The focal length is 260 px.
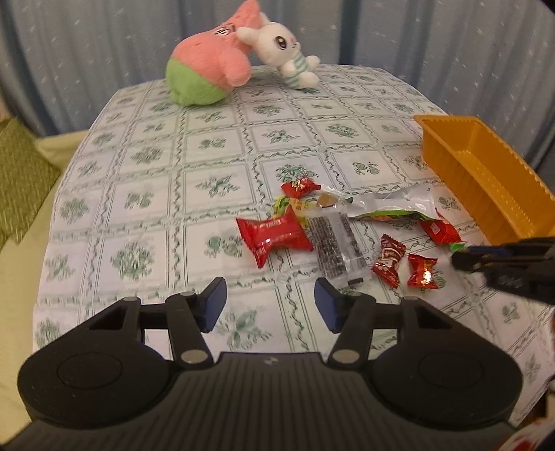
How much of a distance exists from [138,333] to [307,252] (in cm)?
20.3

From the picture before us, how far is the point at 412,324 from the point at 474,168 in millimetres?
457

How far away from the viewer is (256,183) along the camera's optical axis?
316mm

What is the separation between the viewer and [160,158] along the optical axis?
0.343m

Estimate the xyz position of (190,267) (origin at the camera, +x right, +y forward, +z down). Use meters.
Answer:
(-0.078, 0.241, 0.047)

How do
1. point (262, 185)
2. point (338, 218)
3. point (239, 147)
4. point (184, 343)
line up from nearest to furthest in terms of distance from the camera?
point (184, 343)
point (338, 218)
point (262, 185)
point (239, 147)

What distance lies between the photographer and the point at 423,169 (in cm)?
34.4

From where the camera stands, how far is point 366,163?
0.345 meters

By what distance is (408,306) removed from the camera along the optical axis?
81 mm

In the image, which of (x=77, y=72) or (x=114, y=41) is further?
(x=77, y=72)

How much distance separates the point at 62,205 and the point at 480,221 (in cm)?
58.6

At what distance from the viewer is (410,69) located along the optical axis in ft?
2.354

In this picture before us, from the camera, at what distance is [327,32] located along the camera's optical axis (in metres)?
0.565

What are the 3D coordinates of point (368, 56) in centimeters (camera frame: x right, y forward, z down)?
(32.0, 67.6, -53.2)

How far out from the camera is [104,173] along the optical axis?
1.061 ft

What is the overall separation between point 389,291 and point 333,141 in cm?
23.7

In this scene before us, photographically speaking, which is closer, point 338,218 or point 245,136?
point 338,218

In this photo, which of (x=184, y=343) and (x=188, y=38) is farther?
(x=188, y=38)

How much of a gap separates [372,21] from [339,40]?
165mm

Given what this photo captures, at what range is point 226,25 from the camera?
0.398m

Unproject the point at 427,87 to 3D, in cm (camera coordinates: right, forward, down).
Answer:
(57.9, 73.1, -48.7)

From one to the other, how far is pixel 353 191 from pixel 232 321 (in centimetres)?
21.1

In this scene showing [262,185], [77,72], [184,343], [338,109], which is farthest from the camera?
[77,72]
